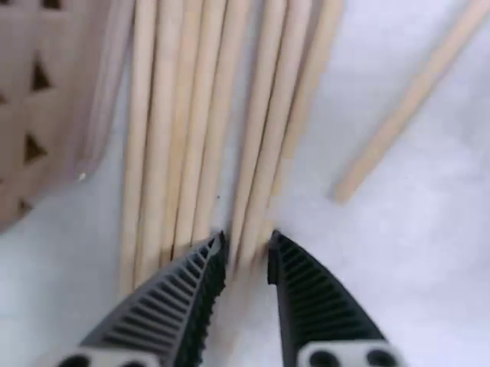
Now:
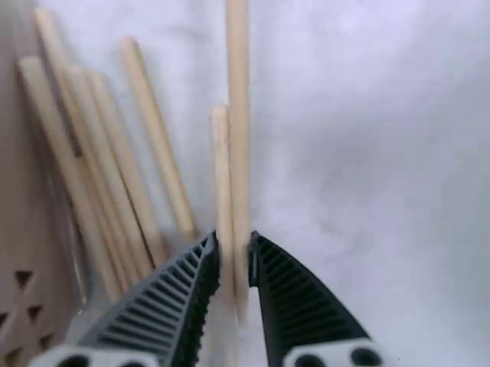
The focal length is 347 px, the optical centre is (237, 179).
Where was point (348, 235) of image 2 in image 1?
[449, 169]
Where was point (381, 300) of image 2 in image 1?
[453, 289]
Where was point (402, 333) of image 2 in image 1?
[458, 350]
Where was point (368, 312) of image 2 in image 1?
[431, 304]
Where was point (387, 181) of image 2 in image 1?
out of view
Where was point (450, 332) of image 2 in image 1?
out of view
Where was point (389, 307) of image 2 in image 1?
[458, 303]
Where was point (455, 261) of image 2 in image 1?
out of view
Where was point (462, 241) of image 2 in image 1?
out of view
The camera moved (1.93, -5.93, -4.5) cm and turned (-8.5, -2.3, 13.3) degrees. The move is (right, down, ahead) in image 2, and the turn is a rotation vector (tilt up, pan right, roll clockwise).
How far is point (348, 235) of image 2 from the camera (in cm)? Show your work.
In image 1: (449, 169)
Lens distortion: small
Corrected for the turn = (449, 169) rotated by (8.5, 2.3, -13.3) degrees = (460, 63)
Disparity in y = 63 - 235 = -172 px
Pixels from centre = 63 - 179 = -116 px
Depth = (focal length · move down - pixels from centre · move ahead) / disparity = (347 · (-5.93) - (-116) · (-4.5)) / (-172) = (-2057.71 - 522) / (-172) = -2579.71 / (-172) = 15.0 cm
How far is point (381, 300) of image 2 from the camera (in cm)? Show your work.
In image 1: (453, 289)
Lens distortion: small
Corrected for the turn = (453, 289) rotated by (8.5, 2.3, -13.3) degrees = (481, 184)
Disparity in y = 184 - 300 = -116 px
Pixels from centre = 184 - 179 = 5 px
Depth = (focal length · move down - pixels from centre · move ahead) / disparity = (347 · (-5.93) - 5 · (-4.5)) / (-116) = (-2057.71 - (-22.5)) / (-116) = -2035.21 / (-116) = 17.5 cm
